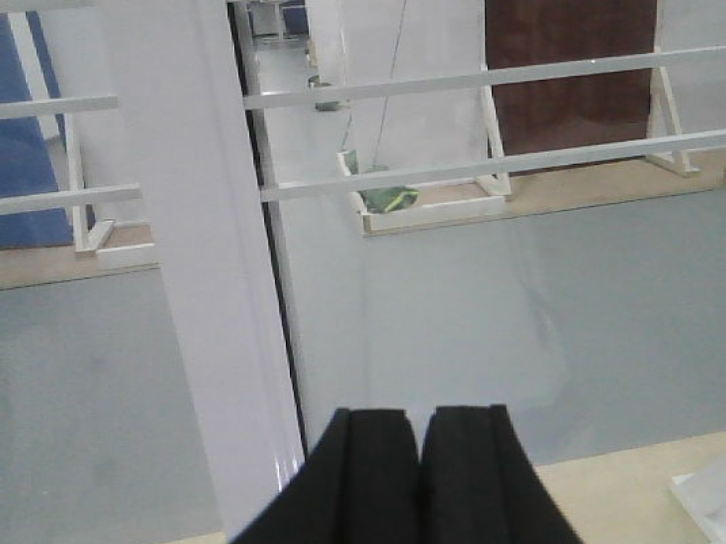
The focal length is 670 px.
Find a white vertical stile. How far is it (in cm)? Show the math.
Pixel: (205, 259)
Opposite edges: (160, 263), (266, 239)
Span in the image = √((266 - 160)² + (263 - 239)²) = 109 px
True span ≈ 7.6 cm
Distance = focal length × true span / span in the image = 670 × 7.6 / 109 = 46.7 cm
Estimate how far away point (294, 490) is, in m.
0.091
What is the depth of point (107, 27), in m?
0.411
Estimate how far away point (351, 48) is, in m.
0.444
